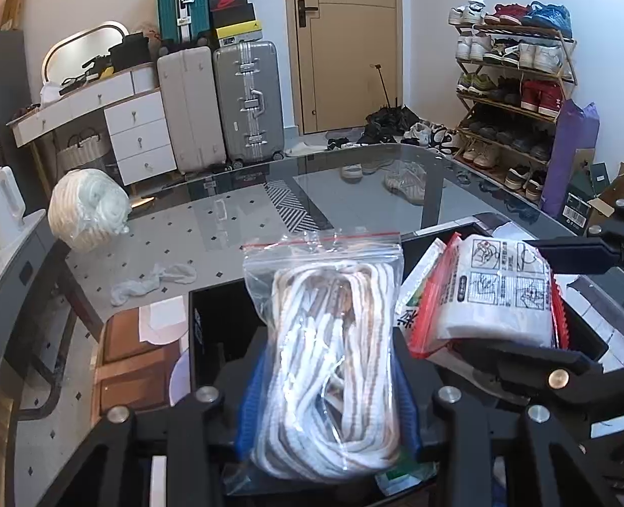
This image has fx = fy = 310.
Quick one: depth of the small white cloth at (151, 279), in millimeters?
~284 millimeters
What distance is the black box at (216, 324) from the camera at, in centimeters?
~15.6 centimeters
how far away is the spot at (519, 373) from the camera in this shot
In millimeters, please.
~86 millimeters
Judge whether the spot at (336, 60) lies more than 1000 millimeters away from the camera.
Yes
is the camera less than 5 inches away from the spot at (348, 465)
Yes
